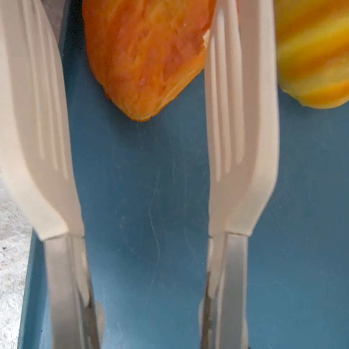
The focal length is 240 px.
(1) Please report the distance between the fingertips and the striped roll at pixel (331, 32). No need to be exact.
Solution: 7 in
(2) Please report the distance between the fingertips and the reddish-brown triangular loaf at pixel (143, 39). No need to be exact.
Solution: 5 in
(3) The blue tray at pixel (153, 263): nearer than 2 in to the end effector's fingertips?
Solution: No
